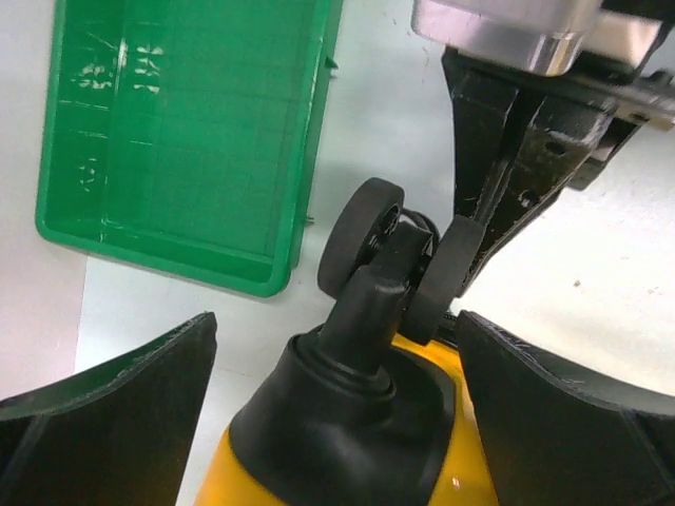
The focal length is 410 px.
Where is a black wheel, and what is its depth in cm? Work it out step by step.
Pixel: (369, 218)
Opposite edges: (320, 288), (393, 183)
Size in pixels = √((393 - 320)² + (288 - 183)²) = 128 px
True size ≈ 5.0 cm
Distance = focal length · true size / size in pixels = 410 · 5.0 / 128 = 16.0 cm
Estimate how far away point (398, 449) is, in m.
0.124
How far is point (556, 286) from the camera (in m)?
0.310
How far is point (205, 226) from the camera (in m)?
0.388
